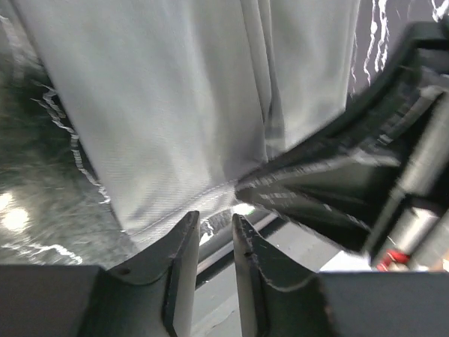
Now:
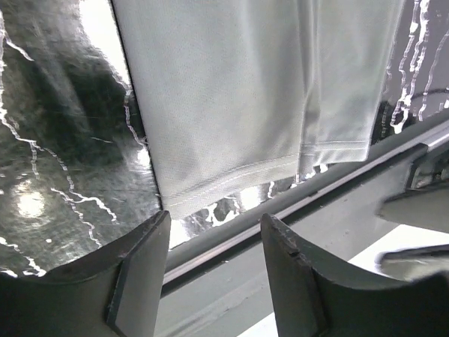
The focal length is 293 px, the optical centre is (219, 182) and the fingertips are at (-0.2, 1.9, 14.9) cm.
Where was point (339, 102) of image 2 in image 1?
[305, 113]
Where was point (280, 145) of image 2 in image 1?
[245, 164]
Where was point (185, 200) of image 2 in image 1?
[153, 235]
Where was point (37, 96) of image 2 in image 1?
out of view
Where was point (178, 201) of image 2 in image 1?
[145, 237]
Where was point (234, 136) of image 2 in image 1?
[195, 161]
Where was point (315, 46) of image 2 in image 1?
[270, 63]
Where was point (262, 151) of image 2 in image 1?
[227, 172]
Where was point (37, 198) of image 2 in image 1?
out of view
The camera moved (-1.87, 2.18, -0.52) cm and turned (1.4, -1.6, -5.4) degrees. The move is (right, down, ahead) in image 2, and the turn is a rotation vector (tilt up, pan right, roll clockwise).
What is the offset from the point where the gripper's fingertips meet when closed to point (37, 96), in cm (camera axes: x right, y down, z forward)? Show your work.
In image 1: out of view, so can't triangulate
Depth ~ 13.4 cm
Right of the camera = (x - centre x) * depth / focal length = (37 - 219) * 13.4 / 293 = -8.3 cm
Down from the camera = (y - centre y) * depth / focal length = (96 - 182) * 13.4 / 293 = -3.9 cm
From the fingertips = (right, down, depth) - fingertips = (-8.3, -3.9, 13.4) - (-0.2, 1.9, 14.9) = (-8.1, -5.8, -1.5) cm
Would the fingertips close on that exact spot? no
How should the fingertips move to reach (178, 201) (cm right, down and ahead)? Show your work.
In image 1: (145, 237)
Lens distortion: small
Corrected for the turn = (145, 237) rotated by (-1.4, 1.6, 5.4) degrees = (148, 237)
Disparity in y = 237 - 201 = 36 px
Pixels from centre = 237 - 182 = 55 px
Depth = (focal length * move down - pixels from centre * move ahead) / disparity = (293 * 2.18 - 55 * (-0.52)) / 36 = (638.74 - (-28.6)) / 36 = 667.34 / 36 = 18.5 cm
Right of the camera = (x - centre x) * depth / focal length = (178 - 219) * 18.5 / 293 = -2.6 cm
Down from the camera = (y - centre y) * depth / focal length = (201 - 182) * 18.5 / 293 = 1.2 cm
From the fingertips = (right, down, depth) - fingertips = (-2.6, 1.2, 18.5) - (-0.2, 1.9, 14.9) = (-2.4, -0.7, 3.6) cm
Would the fingertips close on that exact spot? no
